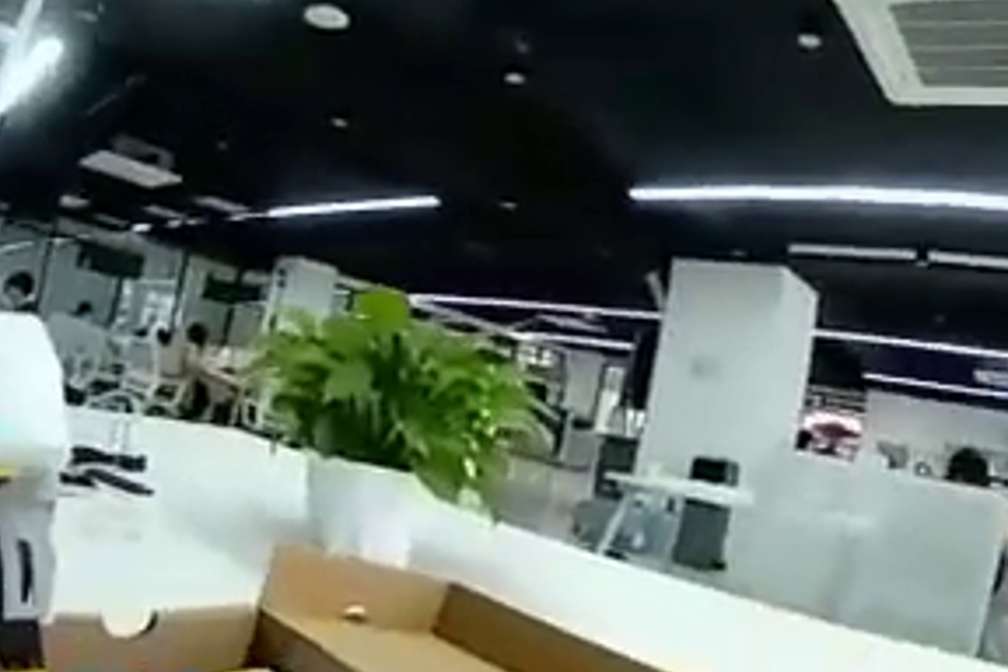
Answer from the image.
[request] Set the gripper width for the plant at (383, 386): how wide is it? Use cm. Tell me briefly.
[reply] About 17.1 cm across.
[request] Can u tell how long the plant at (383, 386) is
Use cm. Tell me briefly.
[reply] close to 33.1 cm
